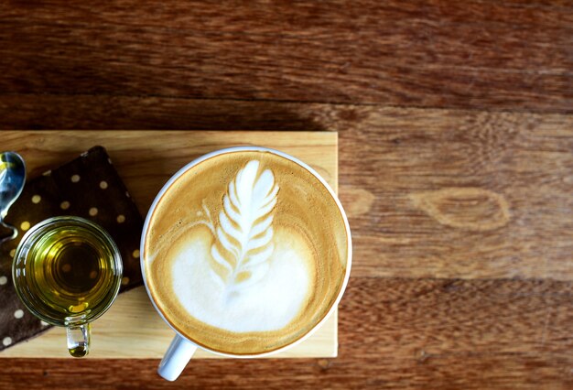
Tell me how far into the scene the white ceramic cup sits, measured from the camera. Tell me briefly.

Close to 431 mm.

Tell me how far into the scene the amber tea in glass sits, measured from the camera. Tell me briefly.

Close to 452 mm.

Tell me how far into the scene the cup handle at <176, 358> sits, measured from the camera. Tell me briefly.

Close to 430 mm.

How wide does the hand have to open to take the amber tea in glass? Answer in a sentence.

It's about 57 mm across.

Could you tell me the width of the cup handle at <176, 358>? Tell me briefly.

Around 12 mm, I'd say.

